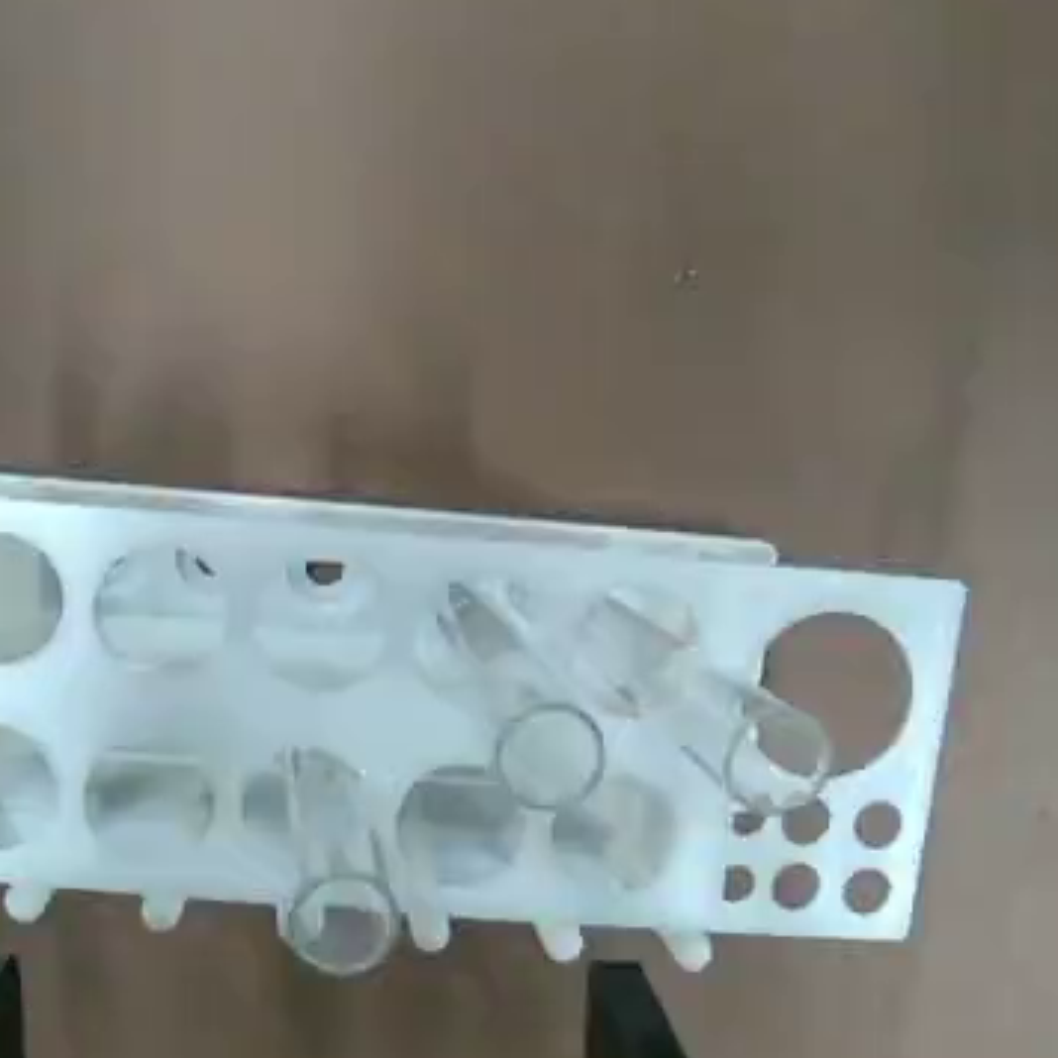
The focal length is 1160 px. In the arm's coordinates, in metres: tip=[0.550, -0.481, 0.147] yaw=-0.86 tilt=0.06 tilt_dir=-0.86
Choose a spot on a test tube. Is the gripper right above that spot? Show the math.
Test tube: pixel (753, 738)
Going straight down, the gripper lands at: (312, 866)
Offset right in the picture ~ 0.069 m
Offset up in the picture ~ 0.029 m
Picture right, in the arm's axes = (cos(yaw), sin(yaw)) = (cos(-0.86), sin(-0.86)) = (0.652, -0.758)
Picture up, in the arm's axes = (-sin(yaw), cos(yaw)) = (0.758, 0.652)
Move = offset right * picture right + offset up * picture up = 0.069 * (0.652, -0.758) + 0.029 * (0.758, 0.652) = (0.067, -0.033) m
Target = tip + move = (0.550, -0.481) + (0.067, -0.033) = (0.617, -0.514) m
Length of the move = sqrt(0.067**2 + (-0.033)**2) = 0.075 m
Lined up (within 0.02 m)? 0.075 >= 0.02, so no
